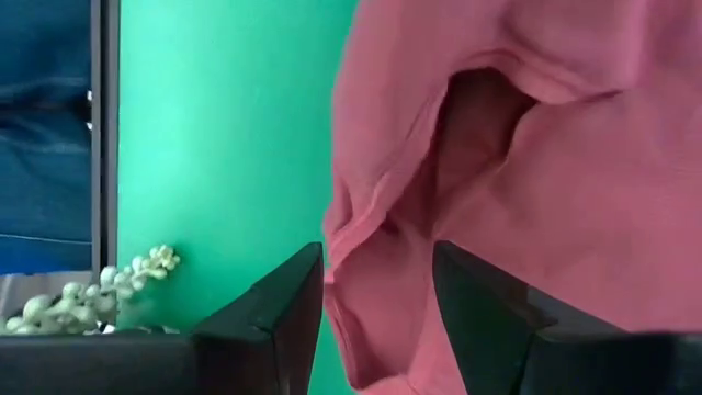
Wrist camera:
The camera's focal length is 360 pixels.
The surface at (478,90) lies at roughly 13.2 cm from the camera.
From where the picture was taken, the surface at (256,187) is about 18.7 cm away.
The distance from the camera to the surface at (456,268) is 8.9 cm.
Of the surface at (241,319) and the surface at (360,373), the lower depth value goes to the surface at (241,319).
